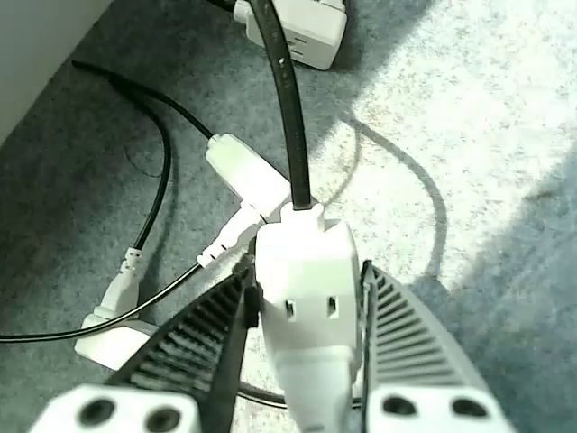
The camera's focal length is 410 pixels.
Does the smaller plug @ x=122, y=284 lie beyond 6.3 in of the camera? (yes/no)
Yes.
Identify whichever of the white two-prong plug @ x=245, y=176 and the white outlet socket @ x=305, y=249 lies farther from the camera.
The white two-prong plug, it's more distant.
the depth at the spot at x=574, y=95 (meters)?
Close to 0.198 m.
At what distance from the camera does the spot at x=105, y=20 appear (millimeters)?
I'd say 277 mm.
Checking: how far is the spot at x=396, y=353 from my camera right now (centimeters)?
Close to 9.0 cm.
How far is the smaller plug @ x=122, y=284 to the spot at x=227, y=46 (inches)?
They're about 6.1 in apart.
